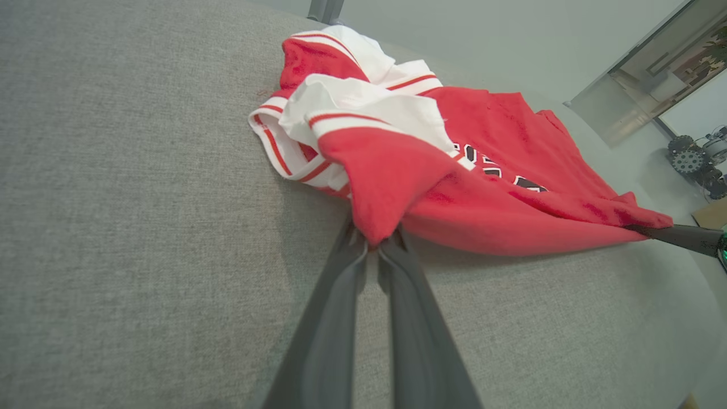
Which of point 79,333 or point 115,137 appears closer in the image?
point 79,333

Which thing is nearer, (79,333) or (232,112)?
(79,333)

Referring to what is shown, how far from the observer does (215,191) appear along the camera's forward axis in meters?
0.148

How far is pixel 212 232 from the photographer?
13.7cm

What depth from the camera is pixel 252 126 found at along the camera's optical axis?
0.179m

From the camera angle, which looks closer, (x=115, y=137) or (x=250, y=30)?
(x=115, y=137)

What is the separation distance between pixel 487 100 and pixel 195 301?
0.313 metres

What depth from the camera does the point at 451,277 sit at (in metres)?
0.180

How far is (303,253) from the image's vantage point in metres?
0.150

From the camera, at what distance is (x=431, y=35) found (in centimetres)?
70.1

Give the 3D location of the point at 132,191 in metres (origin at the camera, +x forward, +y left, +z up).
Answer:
(0.132, 0.113, 0.002)

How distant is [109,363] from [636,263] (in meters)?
0.456

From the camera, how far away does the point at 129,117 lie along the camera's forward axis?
0.494 ft

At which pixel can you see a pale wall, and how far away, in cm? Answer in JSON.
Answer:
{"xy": [483, 34], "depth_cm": 73.1}

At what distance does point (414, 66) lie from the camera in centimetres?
25.2

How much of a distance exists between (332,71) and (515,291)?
205 mm

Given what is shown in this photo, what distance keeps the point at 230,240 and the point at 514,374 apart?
18.7 cm

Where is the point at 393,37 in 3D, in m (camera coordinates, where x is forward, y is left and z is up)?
(0.682, -0.075, 0.393)
